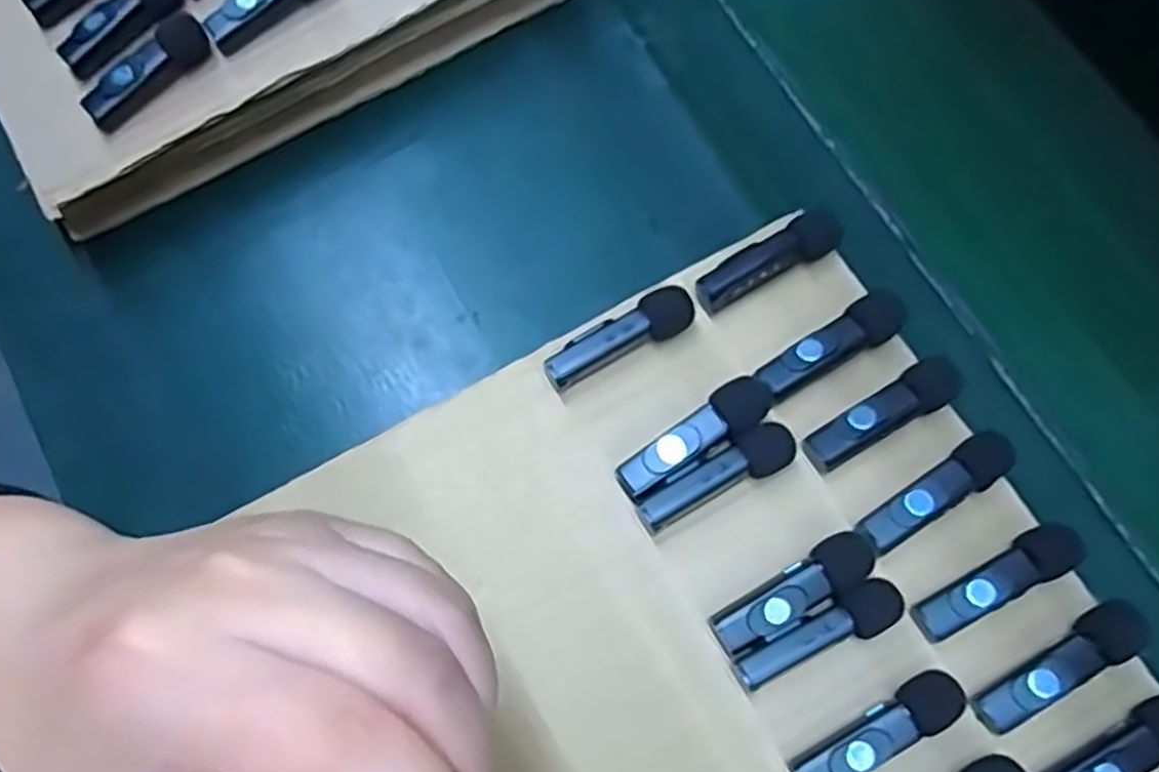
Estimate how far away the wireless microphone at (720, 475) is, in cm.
31.1
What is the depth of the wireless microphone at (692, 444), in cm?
31.5
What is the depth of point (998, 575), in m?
0.286
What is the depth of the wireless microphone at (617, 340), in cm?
32.5
